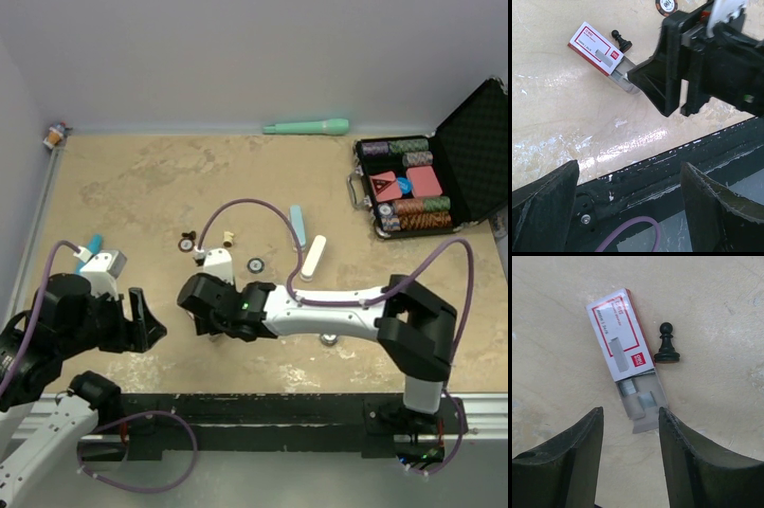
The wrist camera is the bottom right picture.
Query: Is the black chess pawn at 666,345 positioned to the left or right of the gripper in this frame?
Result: right
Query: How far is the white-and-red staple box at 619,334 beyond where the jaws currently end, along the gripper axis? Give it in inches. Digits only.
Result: 2.9
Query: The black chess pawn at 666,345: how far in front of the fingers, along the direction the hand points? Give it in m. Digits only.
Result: 0.065
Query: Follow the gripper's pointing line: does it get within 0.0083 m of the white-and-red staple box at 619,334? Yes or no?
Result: No.
